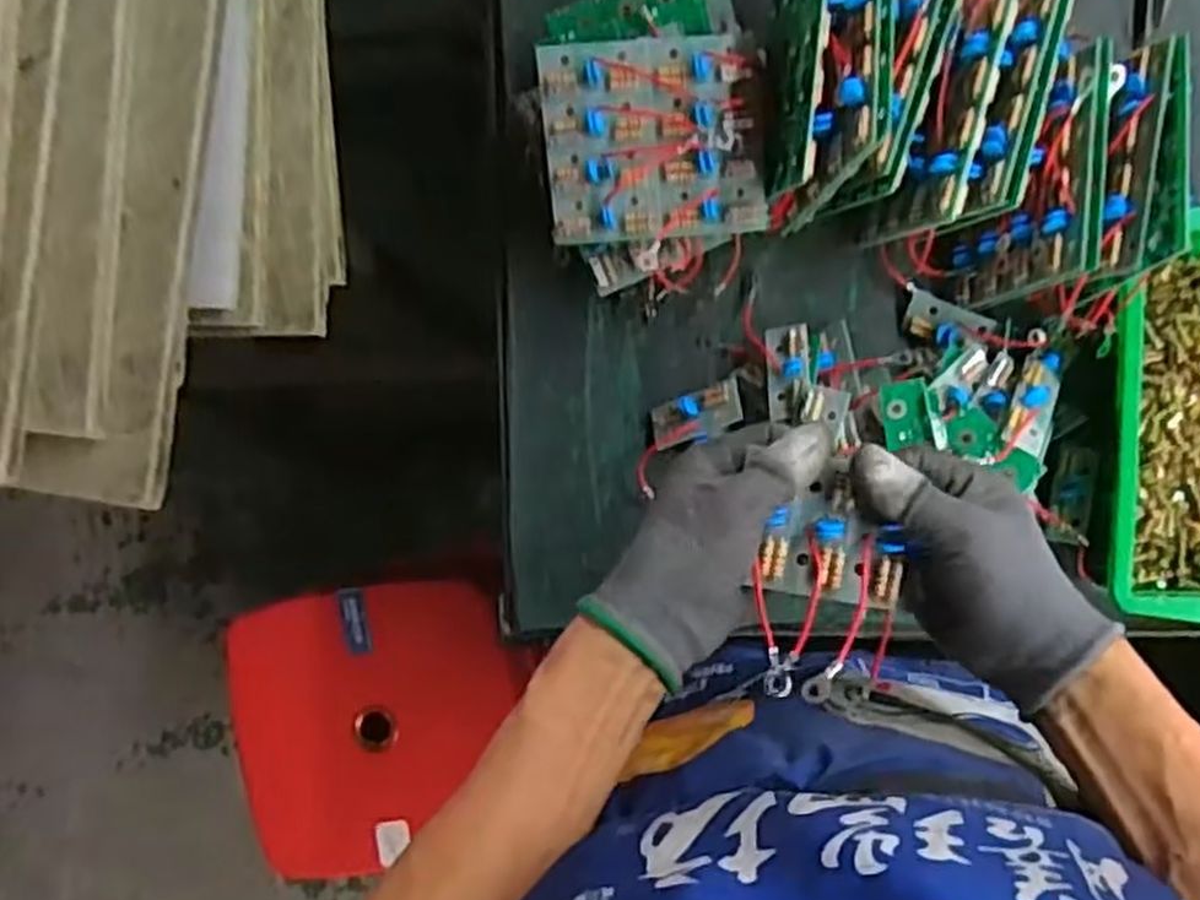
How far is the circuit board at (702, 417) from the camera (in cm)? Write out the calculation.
Opposite edges: (652, 434), (741, 399)
Actual span ≈ 6.6 cm
Apparent span = √((741 − 652)² + (434 − 399)²) = 96 px
Focal length ≈ 980 px
Distance = focal length × actual span ÷ apparent span = 980 × 6.6 ÷ 96 = 67.4 cm
